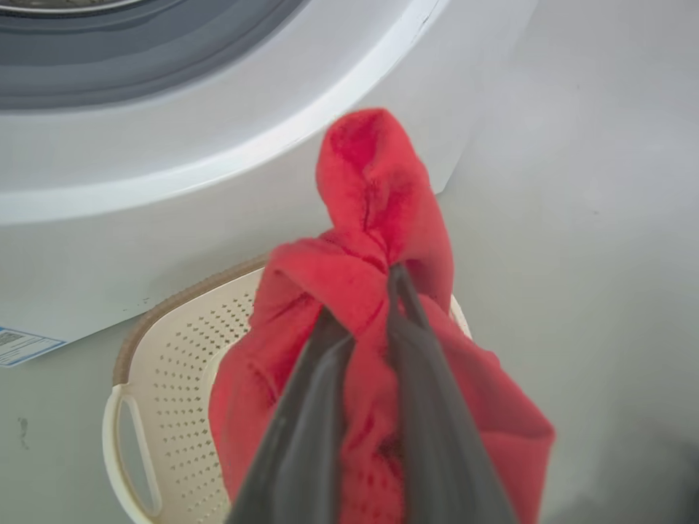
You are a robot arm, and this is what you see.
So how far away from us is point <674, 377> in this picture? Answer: 44.6 cm.
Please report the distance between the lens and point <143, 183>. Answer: 29.2 cm.
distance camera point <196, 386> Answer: 43.7 cm.
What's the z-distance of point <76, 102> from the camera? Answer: 22.2 cm.
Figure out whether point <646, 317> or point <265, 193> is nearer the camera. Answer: Point <265, 193>.
